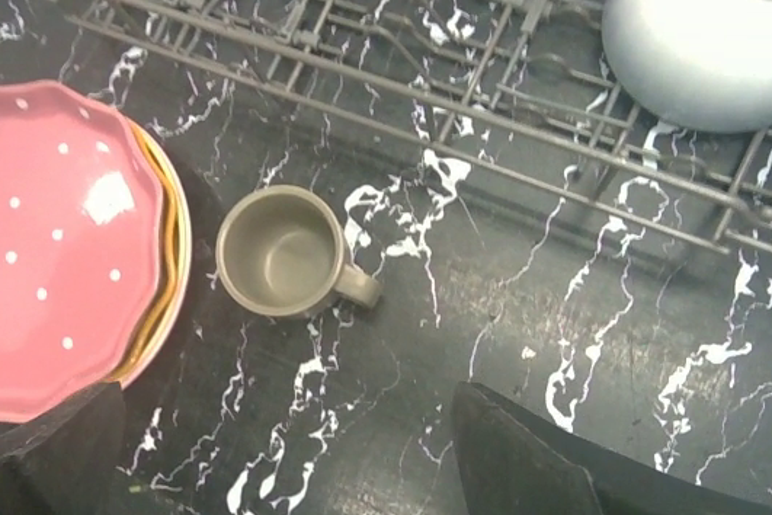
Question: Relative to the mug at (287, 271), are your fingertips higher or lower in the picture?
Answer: Lower

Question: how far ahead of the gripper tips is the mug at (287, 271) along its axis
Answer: 6.7 in

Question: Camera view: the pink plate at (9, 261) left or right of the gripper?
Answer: Left

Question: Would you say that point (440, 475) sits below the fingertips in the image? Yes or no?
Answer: Yes

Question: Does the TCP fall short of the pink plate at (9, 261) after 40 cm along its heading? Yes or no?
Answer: No

